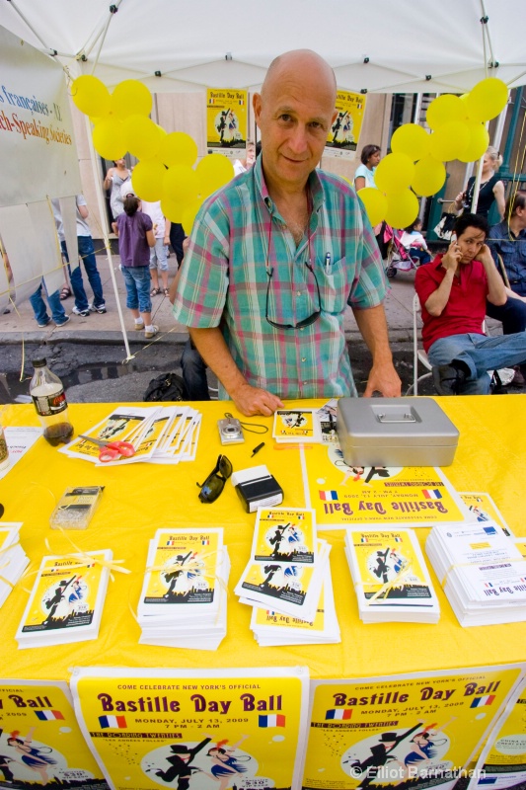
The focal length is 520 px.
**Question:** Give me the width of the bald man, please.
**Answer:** Close to 0.55 meters.

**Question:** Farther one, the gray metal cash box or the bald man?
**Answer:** My answer is the bald man.

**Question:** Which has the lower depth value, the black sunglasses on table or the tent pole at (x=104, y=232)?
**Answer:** The black sunglasses on table is closer.

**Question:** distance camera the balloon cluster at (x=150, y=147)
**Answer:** Depth: 2.57 meters.

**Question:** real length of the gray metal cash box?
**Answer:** Around 0.30 meters long.

